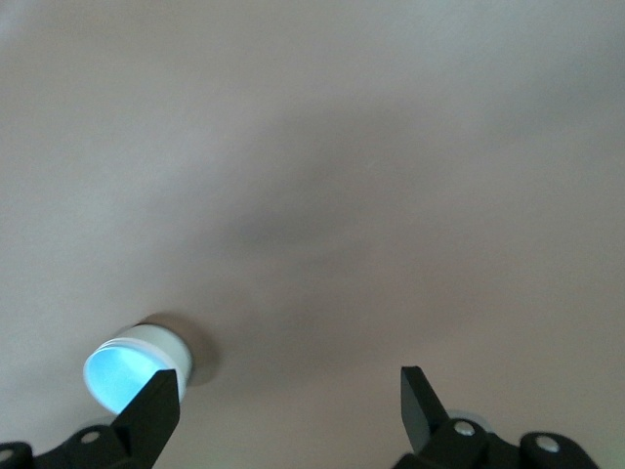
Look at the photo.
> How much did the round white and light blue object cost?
I can't tell its price from the photo.
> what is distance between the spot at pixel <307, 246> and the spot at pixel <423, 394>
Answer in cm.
29.3 centimetres
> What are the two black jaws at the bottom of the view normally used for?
Gripping and holding things
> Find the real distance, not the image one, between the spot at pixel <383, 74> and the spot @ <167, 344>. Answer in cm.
38.9 centimetres
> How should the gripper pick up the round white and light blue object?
Close the fingers gently on opposite sides of it so it doesn't slip or get crushed.
